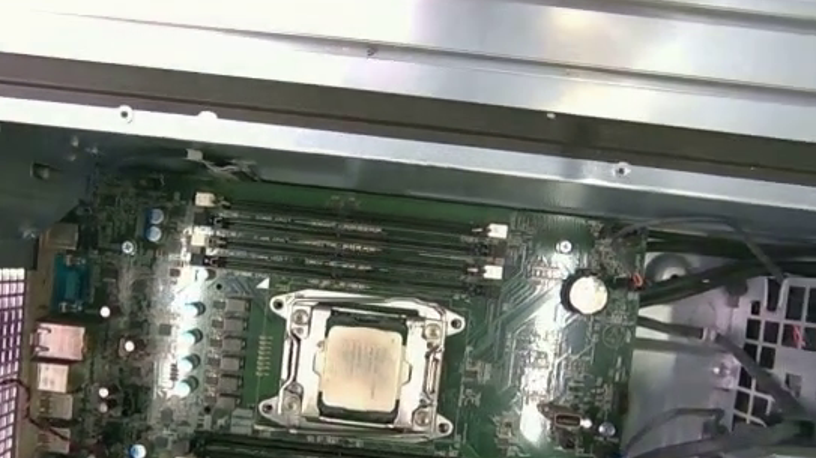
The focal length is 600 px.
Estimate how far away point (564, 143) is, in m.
0.17
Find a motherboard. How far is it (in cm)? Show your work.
Pixel: (263, 350)
Opposite edges: (35, 395), (616, 432)
Apparent size = √((616 - 35)² + (432 - 395)²) = 582 px
Real size ≈ 30.9 cm
Distance from the camera = focal length · real size / apparent size = 600 · 30.9 / 582 = 31.9 cm
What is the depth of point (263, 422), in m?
0.32
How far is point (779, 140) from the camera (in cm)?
16.5
